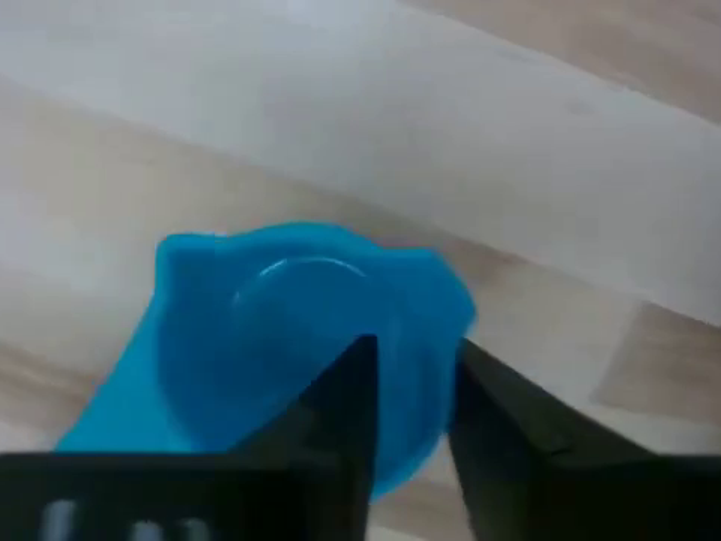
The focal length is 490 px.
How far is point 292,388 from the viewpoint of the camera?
0.335 feet

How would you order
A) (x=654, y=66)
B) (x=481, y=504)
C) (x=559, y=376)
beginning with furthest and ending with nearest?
(x=559, y=376) > (x=654, y=66) > (x=481, y=504)

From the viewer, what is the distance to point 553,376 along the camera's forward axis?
0.129 m

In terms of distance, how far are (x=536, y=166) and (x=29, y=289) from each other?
128mm

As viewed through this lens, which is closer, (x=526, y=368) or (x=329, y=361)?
(x=329, y=361)

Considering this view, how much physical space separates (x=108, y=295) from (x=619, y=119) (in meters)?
0.130

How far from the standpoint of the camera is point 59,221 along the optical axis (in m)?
0.118

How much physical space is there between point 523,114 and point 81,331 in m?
0.121

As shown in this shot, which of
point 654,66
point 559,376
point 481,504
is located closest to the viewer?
point 481,504

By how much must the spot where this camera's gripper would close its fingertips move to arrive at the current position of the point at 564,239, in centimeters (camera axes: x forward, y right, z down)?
(1.0, 3.8, -2.7)

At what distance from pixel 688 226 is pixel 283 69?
0.342 ft

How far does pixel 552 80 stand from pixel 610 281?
0.052 metres

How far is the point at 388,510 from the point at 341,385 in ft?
0.265

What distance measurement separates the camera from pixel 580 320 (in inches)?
4.92

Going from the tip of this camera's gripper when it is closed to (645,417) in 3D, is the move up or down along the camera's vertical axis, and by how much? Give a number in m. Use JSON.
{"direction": "down", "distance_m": 0.021}

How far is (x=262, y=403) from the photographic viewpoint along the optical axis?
10.1 centimetres

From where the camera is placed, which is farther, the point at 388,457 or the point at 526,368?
the point at 526,368

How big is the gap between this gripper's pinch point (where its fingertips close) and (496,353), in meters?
0.030

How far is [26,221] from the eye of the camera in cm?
11.8

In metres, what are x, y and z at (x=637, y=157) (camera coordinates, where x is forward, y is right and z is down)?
(0.114, 0.066, -0.027)

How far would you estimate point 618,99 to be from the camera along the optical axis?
0.111 meters

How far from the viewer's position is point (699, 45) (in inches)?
4.24

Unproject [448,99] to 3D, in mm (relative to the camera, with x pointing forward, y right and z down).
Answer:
(111, 20, -39)

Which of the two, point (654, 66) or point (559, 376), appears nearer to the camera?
point (654, 66)

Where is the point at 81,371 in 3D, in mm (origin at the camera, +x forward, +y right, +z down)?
(128, -73, 27)

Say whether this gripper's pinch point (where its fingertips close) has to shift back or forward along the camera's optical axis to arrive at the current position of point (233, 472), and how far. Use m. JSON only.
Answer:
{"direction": "back", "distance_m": 0.074}

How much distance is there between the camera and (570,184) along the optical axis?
0.116 meters
